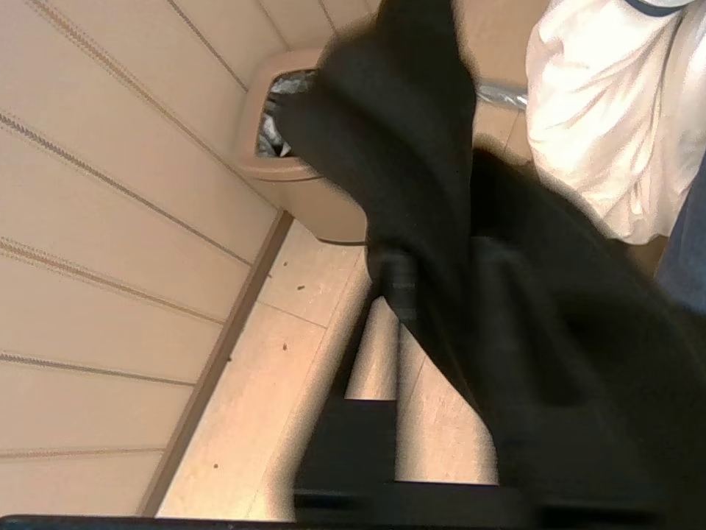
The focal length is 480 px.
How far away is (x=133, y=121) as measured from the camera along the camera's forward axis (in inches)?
27.21

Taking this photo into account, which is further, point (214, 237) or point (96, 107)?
point (214, 237)

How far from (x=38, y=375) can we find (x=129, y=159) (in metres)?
0.31

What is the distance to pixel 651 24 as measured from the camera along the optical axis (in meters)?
0.38

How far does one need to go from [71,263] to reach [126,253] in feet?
0.26

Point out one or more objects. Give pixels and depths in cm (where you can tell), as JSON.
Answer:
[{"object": "tan bin", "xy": [282, 170], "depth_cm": 80.5}, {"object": "sleeve cloth", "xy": [407, 148]}]

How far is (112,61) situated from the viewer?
2.125ft

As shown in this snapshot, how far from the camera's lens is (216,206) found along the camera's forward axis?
0.86 m

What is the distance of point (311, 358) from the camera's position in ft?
3.13

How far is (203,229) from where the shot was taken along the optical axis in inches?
33.25

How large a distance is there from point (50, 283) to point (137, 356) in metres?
0.20

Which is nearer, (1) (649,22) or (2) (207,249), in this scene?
(1) (649,22)

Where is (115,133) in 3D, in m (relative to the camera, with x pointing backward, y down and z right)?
(-0.671, -0.176, -0.317)

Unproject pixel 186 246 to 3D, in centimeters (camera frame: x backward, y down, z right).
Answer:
(-82.2, -3.1, -27.5)

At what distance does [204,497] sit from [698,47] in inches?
38.80

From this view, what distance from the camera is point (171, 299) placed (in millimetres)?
820

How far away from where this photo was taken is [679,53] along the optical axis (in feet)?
1.22

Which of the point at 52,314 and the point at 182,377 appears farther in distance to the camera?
the point at 182,377
